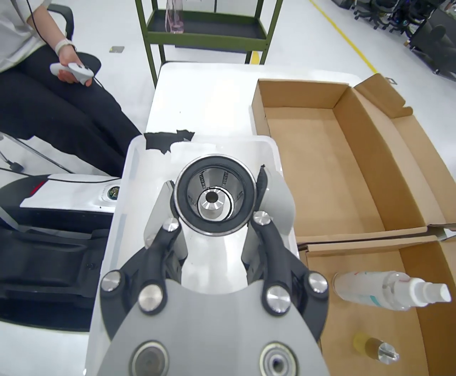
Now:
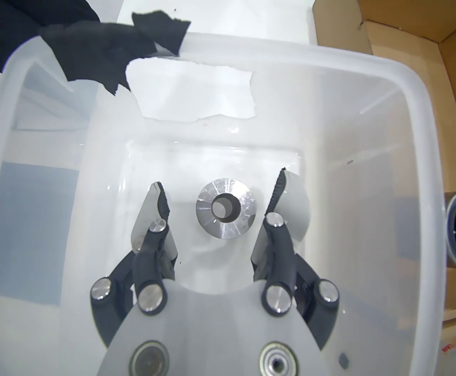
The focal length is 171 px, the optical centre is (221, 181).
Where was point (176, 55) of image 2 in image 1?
[190, 140]
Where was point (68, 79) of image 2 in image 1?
[146, 149]
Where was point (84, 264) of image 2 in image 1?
[134, 244]
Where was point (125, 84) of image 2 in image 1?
[169, 150]
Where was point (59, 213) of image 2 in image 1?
hidden
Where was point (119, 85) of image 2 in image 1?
[167, 151]
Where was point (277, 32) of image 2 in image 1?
[234, 120]
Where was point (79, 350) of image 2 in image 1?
hidden
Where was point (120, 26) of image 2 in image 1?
[172, 133]
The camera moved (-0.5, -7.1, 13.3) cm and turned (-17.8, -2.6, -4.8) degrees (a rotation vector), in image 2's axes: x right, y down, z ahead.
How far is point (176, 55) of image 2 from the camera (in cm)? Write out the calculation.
Same point in image 1: (190, 140)
Lens distortion: too large to triangulate
Estimated depth ≈ 7.4 cm
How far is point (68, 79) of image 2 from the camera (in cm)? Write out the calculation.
Same point in image 1: (146, 149)
Lens distortion: too large to triangulate
Estimated depth ≈ 9.0 cm
